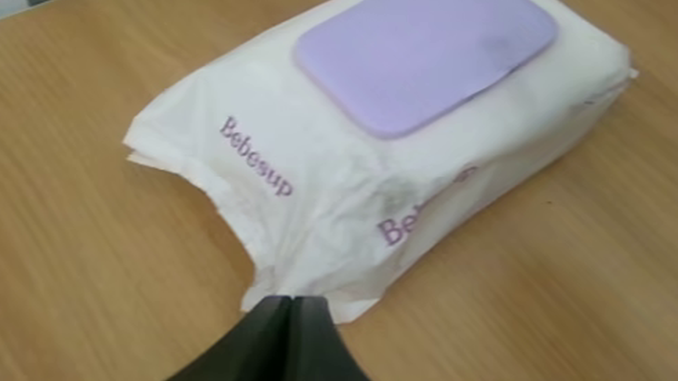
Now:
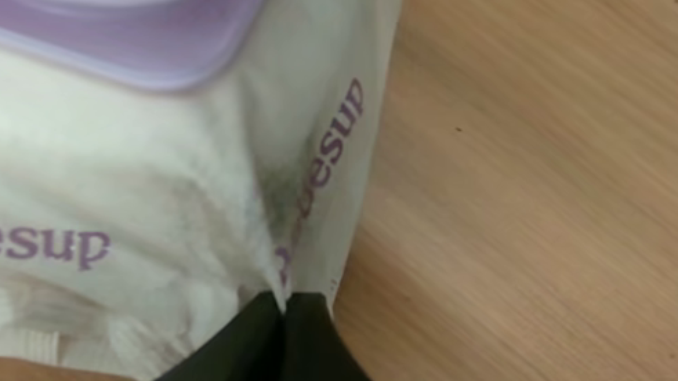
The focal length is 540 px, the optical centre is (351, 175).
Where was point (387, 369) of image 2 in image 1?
[469, 342]
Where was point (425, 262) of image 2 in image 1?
[508, 284]
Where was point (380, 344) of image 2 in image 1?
[467, 327]
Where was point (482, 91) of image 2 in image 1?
[574, 180]
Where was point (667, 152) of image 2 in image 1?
out of view
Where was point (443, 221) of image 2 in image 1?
[526, 261]
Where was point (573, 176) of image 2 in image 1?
[635, 250]
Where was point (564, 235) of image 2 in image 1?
[617, 289]
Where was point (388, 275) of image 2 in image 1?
[481, 286]
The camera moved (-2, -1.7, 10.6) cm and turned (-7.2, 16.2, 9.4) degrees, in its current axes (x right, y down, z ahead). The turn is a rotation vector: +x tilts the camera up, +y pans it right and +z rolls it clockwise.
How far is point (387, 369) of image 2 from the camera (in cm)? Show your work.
In image 1: (469, 342)
Lens distortion: small
Corrected for the turn = (469, 342) rotated by (7.2, -16.2, -9.4) degrees = (333, 259)
Shift in y = 259 − 369 = -110 px
Pixels from centre = 259 − 175 = 84 px
Depth = (focal length × move down − pixels from centre × move ahead) / shift = (540 × (-1.7) − 84 × 10.6) / (-110) = (-918 − 890.4) / (-110) = -1808.4 / (-110) = 16.4 cm
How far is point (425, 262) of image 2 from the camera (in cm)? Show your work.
In image 1: (508, 284)
Lens distortion: small
Corrected for the turn = (508, 284) rotated by (7.2, -16.2, -9.4) degrees = (360, 198)
Shift in x = 360 − 425 = -65 px
Pixels from centre = 360 − 351 = 9 px
Depth = (focal length × move right − pixels from centre × move ahead) / shift = (540 × (-2) − 9 × 10.6) / (-65) = (-1080 − 95.4) / (-65) = -1175.4 / (-65) = 18.1 cm
